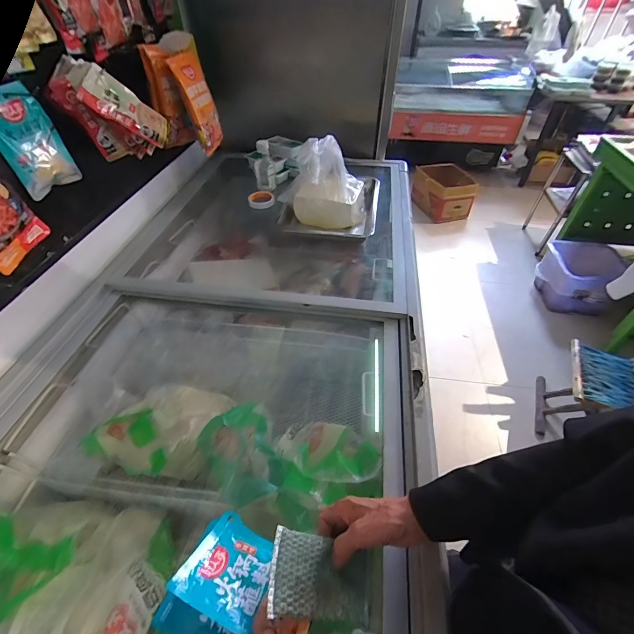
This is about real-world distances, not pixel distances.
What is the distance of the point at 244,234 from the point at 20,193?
32.10 inches

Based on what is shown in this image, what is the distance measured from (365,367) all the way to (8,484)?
2.505ft

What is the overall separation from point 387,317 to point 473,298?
5.102 feet

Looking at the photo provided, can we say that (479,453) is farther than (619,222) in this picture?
No

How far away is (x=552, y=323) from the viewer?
6.620 feet

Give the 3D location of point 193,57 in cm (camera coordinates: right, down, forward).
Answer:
(-37.2, -77.7, 99.4)

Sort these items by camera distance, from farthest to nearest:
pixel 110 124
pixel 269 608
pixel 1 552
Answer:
pixel 110 124 > pixel 1 552 > pixel 269 608

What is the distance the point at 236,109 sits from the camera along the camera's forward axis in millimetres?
1535

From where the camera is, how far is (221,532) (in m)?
0.48

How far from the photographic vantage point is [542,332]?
202.0 centimetres

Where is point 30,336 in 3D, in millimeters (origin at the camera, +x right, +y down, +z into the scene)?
(-623, 43, 722)

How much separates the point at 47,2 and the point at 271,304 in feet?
2.27

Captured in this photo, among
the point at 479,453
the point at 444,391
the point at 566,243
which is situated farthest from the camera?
the point at 566,243

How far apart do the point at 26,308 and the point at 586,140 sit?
285.7cm

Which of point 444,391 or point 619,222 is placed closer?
point 444,391

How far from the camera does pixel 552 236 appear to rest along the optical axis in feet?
7.49

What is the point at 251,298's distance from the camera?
2.643 feet

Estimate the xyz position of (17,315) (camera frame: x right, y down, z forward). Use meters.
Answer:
(-0.638, -0.002, 0.707)

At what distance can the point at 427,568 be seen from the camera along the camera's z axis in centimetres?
46.2

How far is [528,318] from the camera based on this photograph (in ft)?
6.72

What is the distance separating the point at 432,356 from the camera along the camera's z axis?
1.72 meters

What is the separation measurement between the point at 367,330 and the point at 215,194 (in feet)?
3.19
